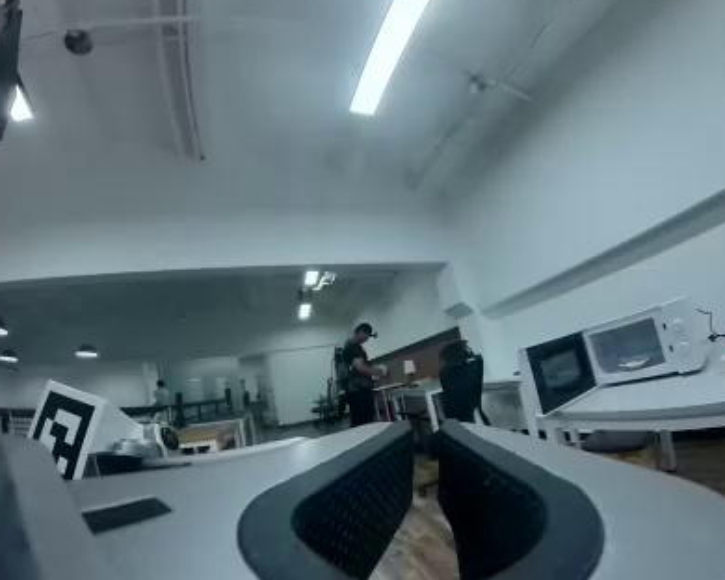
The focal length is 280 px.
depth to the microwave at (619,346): 2.5 feet.
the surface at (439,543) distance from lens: 4.0 feet.
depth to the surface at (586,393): 2.7 feet.
